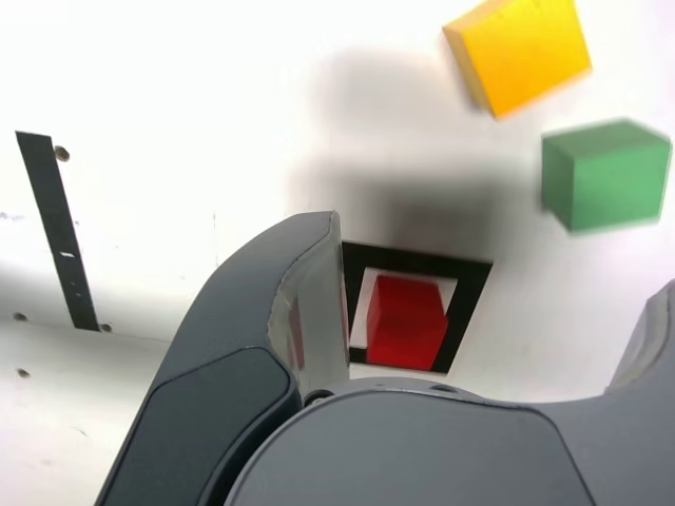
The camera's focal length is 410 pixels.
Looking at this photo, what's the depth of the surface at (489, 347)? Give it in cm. 29.8
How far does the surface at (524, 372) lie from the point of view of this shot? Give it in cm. 30.9
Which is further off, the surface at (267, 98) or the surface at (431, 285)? surface at (431, 285)
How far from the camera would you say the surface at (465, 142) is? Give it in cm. 22.1
